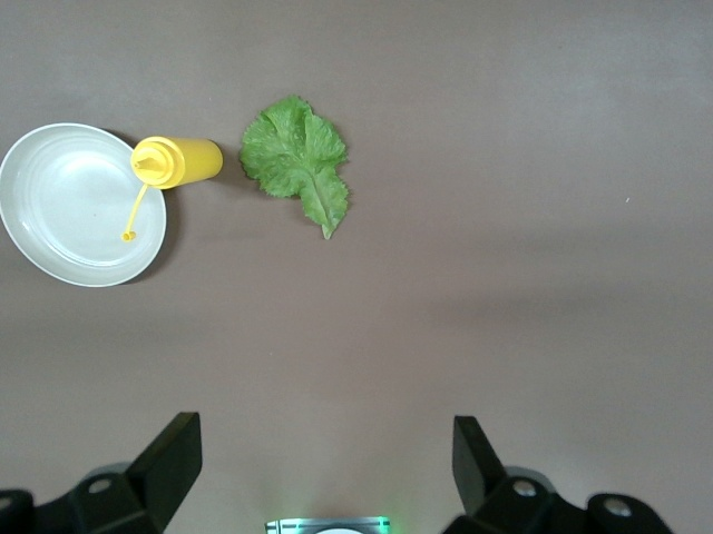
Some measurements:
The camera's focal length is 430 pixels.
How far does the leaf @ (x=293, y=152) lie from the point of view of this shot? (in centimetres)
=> 51.2 cm
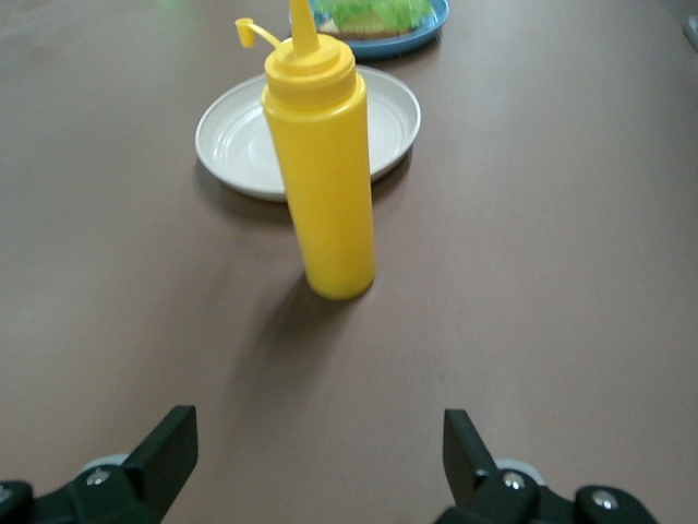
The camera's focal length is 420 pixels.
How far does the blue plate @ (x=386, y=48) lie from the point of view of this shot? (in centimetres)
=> 46.3 cm
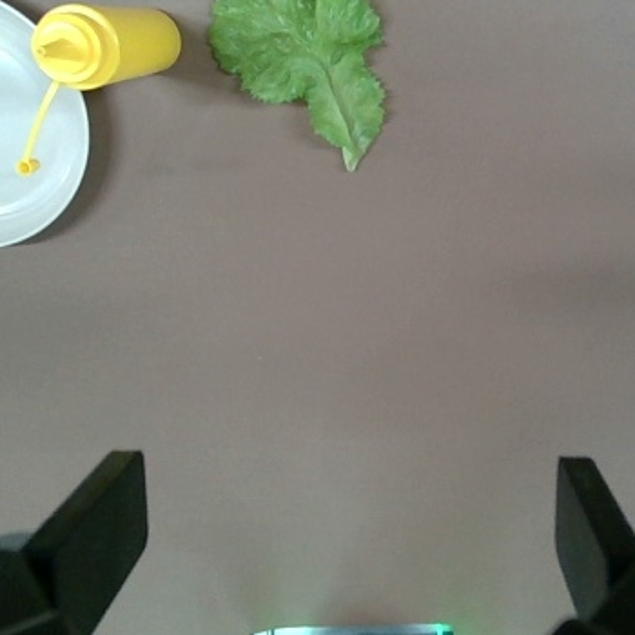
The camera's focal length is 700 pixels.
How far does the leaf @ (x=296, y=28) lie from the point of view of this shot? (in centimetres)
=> 51.4 cm
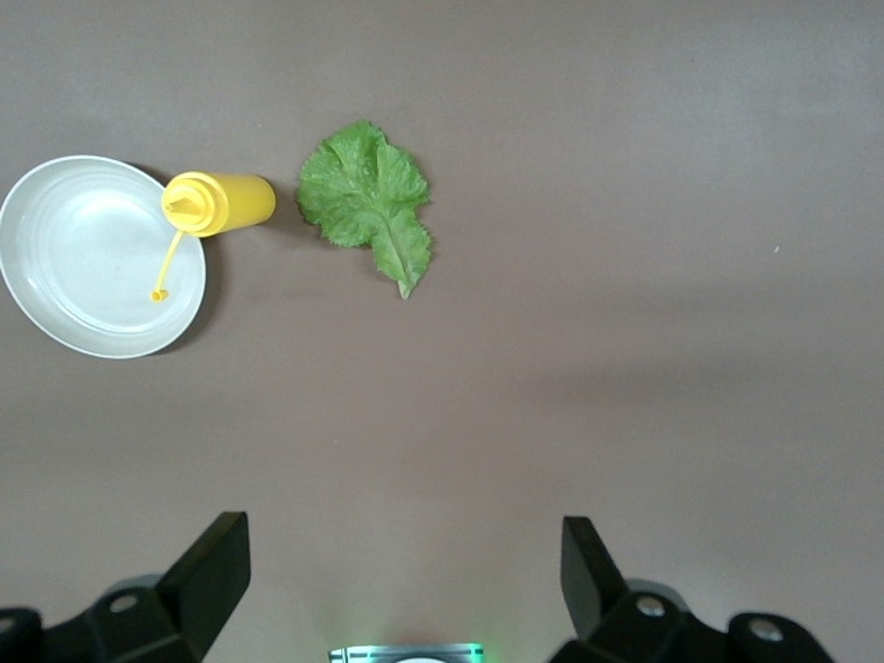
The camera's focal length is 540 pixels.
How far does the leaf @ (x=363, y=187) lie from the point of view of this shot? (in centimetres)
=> 51.3 cm
